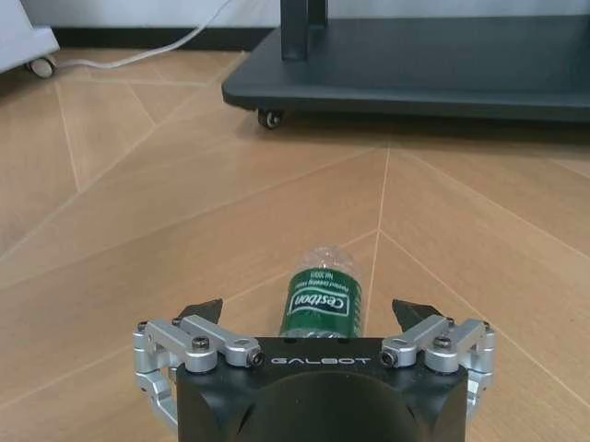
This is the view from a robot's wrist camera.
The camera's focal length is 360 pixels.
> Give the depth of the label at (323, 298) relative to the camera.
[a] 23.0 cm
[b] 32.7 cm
a
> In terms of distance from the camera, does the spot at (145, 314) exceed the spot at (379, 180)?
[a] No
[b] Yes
a
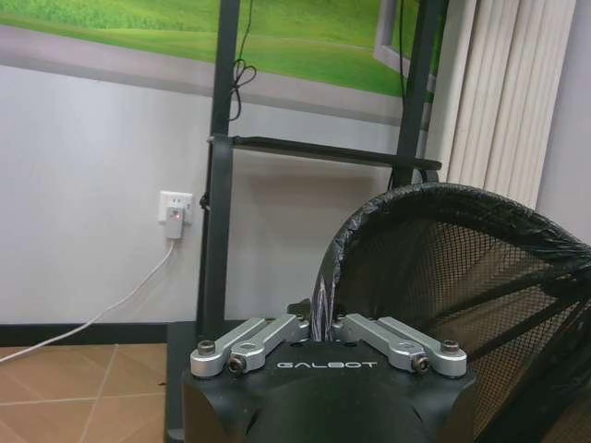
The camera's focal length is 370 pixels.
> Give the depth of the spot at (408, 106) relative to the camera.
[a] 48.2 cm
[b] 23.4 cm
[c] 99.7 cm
c
